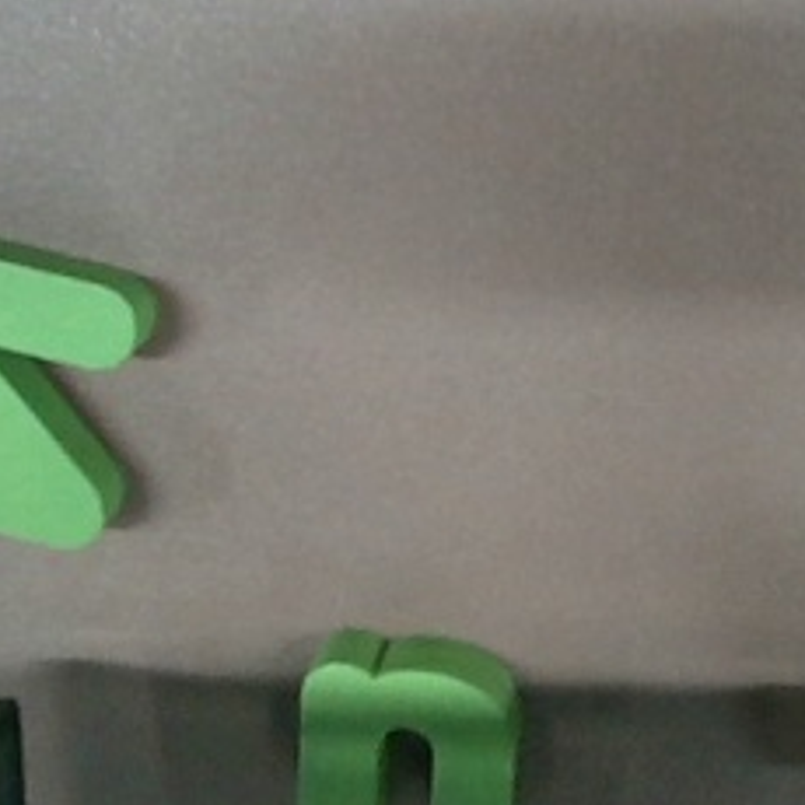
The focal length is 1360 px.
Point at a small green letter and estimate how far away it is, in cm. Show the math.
Position in the image: (439, 687)
Endpoints: (300, 741), (515, 765)
Size in pixels = √((515 - 300)² + (765 - 741)²) = 216 px
True size ≈ 2.3 cm
Depth = focal length · true size / size in pixels = 1360 · 2.3 / 216 = 14.5 cm
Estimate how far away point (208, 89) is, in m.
0.138
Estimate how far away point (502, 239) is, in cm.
14.0
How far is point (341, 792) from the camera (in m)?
0.147
